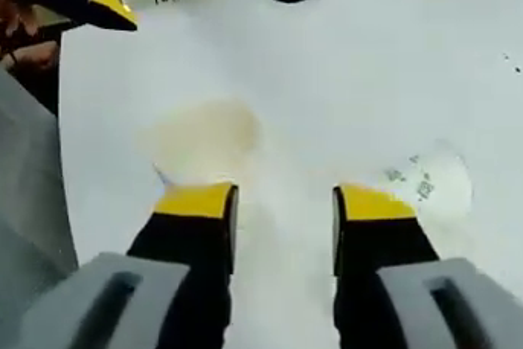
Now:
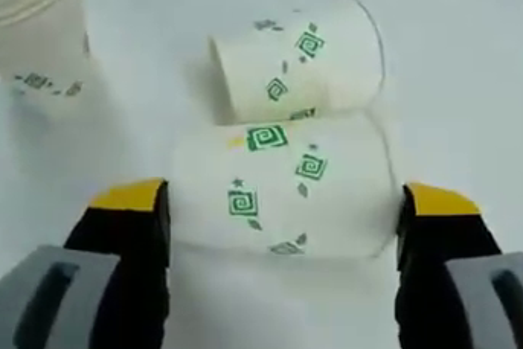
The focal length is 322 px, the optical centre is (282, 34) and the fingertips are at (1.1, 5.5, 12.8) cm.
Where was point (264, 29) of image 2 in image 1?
[378, 160]
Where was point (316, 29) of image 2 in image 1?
[417, 151]
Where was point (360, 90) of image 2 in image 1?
[456, 207]
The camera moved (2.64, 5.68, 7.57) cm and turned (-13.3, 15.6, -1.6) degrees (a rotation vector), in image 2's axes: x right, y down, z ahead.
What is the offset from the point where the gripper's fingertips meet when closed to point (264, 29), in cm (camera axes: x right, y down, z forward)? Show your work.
In image 1: (378, 160)
Lens distortion: too large to triangulate
Depth ≈ 16.5 cm
Right of the camera = (x - centre x) × depth / focal length = (264 - 282) × 16.5 / 322 = -0.9 cm
Down from the camera = (y - centre y) × depth / focal length = (29 - 34) × 16.5 / 322 = -0.3 cm
From the fingertips = (right, down, depth) - fingertips = (-0.9, -0.3, 16.5) - (1.1, 5.5, 12.8) = (-2.0, -5.8, 3.7) cm
Between the fingers? no
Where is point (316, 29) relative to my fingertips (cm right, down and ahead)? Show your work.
In image 1: (417, 151)
Lens distortion: too large to triangulate
Depth ≈ 16.5 cm
Right of the camera = (x - centre x) × depth / focal length = (316 - 282) × 16.5 / 322 = 1.7 cm
Down from the camera = (y - centre y) × depth / focal length = (29 - 34) × 16.5 / 322 = -0.3 cm
From the fingertips = (right, down, depth) - fingertips = (1.7, -0.3, 16.5) - (1.1, 5.5, 12.8) = (0.6, -5.8, 3.7) cm
Between the fingers? no
